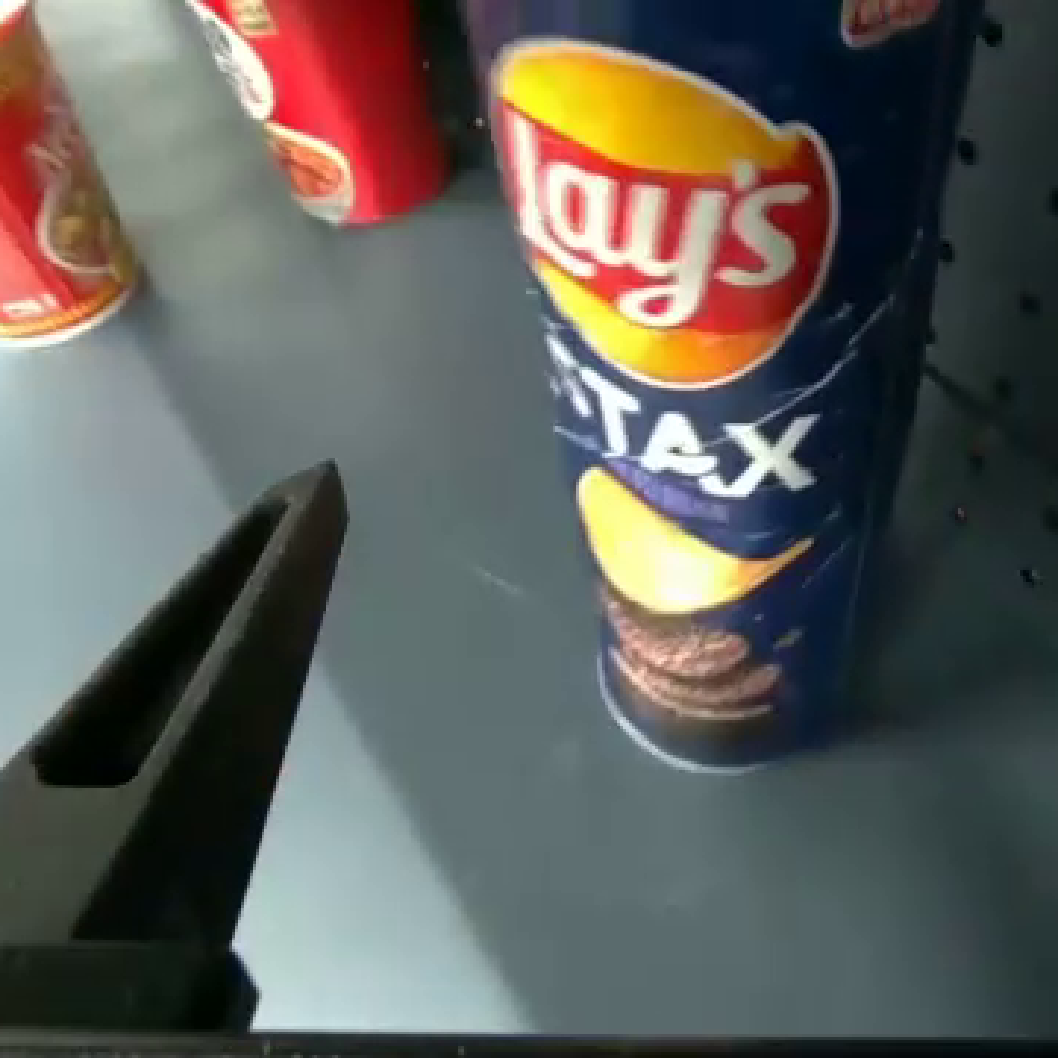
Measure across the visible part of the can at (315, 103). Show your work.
Actual span ~ 6.2 cm
Opposite edges: (255, 117), (424, 78)
Apparent span = sqrt((424 - 255)**2 + (117 - 78)**2) = 173 px
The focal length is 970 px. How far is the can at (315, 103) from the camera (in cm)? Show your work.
Depth = focal length * actual span / apparent span = 970 * 6.2 / 173 = 34.8 cm
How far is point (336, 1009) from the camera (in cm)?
23.2
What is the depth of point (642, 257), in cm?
12.2
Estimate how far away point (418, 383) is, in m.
0.36
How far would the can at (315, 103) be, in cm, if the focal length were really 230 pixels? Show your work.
Depth = focal length * actual span / apparent span = 230 * 6.2 / 173 = 8.2 cm
